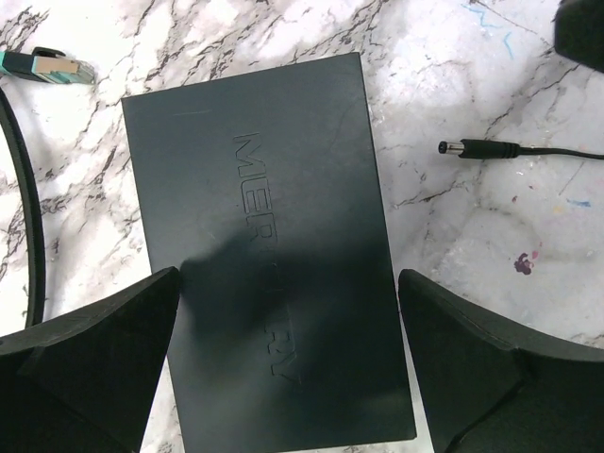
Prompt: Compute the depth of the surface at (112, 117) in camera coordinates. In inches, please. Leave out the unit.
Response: 7.0

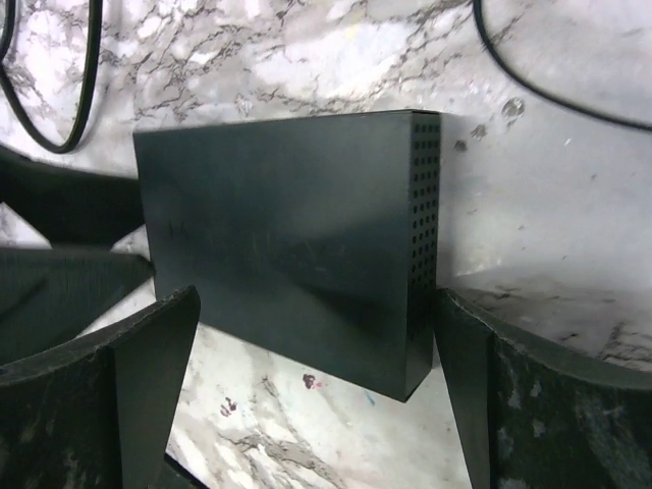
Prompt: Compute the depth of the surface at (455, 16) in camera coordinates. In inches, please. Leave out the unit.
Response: 5.0

